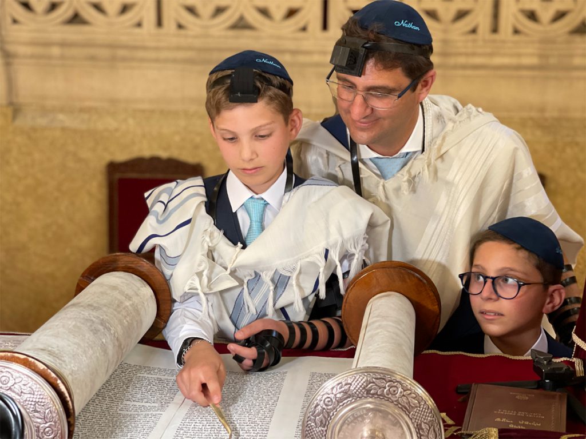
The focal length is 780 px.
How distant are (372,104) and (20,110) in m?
2.58

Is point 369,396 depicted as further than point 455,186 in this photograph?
No

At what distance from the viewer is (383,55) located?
2.21 m

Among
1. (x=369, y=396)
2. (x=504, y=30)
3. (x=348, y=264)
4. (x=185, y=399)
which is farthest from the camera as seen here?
(x=504, y=30)

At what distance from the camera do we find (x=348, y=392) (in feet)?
4.92

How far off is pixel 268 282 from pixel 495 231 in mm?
644

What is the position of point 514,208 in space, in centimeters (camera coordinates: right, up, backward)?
(69, 3, -241)

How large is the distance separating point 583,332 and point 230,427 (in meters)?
0.83

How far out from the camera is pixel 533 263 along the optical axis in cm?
208

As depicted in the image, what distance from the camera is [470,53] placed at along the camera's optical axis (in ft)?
12.8

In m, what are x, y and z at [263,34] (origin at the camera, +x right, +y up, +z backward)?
(-0.15, 0.95, -3.97)

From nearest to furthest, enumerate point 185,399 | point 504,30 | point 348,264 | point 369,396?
point 369,396 < point 185,399 < point 348,264 < point 504,30

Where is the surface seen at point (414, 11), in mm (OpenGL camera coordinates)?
(358, 612, -2281)

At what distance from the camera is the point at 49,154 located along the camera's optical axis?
4.18 metres

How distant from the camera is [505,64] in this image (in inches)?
154

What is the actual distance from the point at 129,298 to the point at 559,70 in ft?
9.12

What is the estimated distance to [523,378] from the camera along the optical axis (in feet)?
6.34

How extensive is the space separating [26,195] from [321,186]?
8.51 ft

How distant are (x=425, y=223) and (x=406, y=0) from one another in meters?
1.92

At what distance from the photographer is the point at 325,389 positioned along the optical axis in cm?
150

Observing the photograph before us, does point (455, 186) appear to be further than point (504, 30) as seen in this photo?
No

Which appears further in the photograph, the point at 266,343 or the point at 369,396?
the point at 266,343

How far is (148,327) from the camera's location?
2059 millimetres
